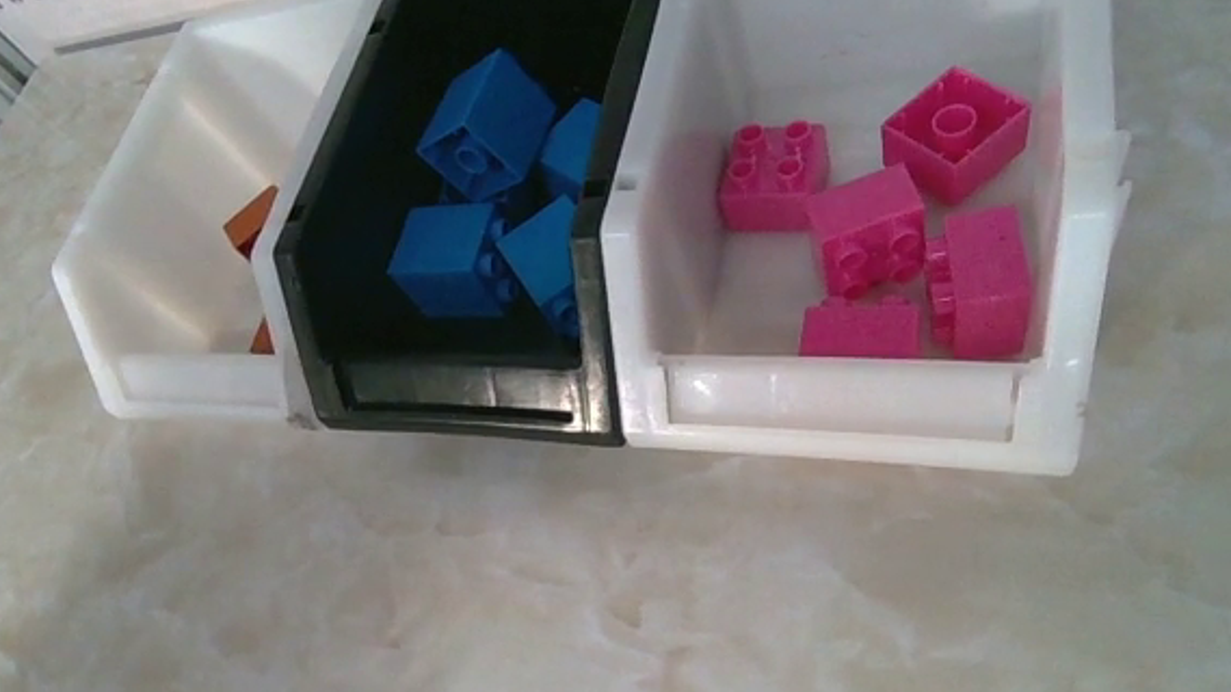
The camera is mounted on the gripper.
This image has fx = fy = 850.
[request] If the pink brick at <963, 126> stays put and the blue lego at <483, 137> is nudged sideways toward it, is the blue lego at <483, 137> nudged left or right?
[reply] right
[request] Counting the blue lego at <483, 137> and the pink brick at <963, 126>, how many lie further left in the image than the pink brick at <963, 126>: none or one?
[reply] one
